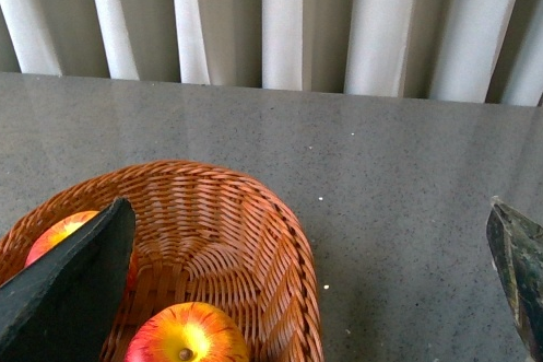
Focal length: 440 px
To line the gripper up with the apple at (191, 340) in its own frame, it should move 52 mm left and 163 mm down.
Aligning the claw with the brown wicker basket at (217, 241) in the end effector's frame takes 53 mm left and 220 mm down.
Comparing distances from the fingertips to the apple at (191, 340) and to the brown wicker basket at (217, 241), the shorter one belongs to the apple.
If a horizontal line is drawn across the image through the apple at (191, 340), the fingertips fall above it.
